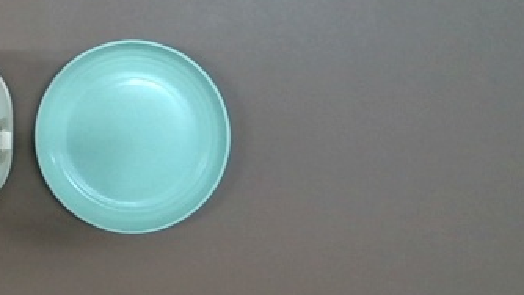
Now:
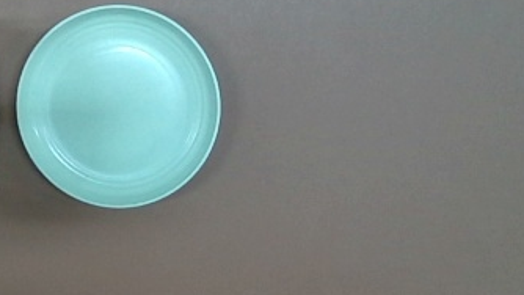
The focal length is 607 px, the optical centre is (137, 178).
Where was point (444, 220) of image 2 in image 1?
[444, 253]
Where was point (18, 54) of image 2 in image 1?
[37, 84]
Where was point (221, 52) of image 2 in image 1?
[231, 87]
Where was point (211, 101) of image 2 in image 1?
[220, 133]
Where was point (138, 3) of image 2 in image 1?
[153, 39]
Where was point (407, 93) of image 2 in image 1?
[408, 129]
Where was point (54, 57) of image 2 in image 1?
[71, 87]
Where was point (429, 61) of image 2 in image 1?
[429, 100]
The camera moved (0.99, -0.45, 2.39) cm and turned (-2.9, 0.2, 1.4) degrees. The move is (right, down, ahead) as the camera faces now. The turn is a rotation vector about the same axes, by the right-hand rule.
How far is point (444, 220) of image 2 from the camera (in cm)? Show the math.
Same point in image 1: (444, 253)
Lens distortion: small
Without the rotation = (444, 253) rotated by (2.9, -0.2, -1.4) degrees = (441, 214)
Parallax in y = 214 - 220 = -6 px, too small to triangulate
Estimated depth ≈ 63.6 cm
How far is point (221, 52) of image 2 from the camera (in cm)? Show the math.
Same point in image 1: (231, 87)
Lens distortion: small
Without the rotation = (231, 87) rotated by (2.9, -0.2, -1.4) degrees = (227, 53)
Parallax in x = 227 - 221 = 6 px, too small to triangulate
Estimated depth ≈ 59.6 cm
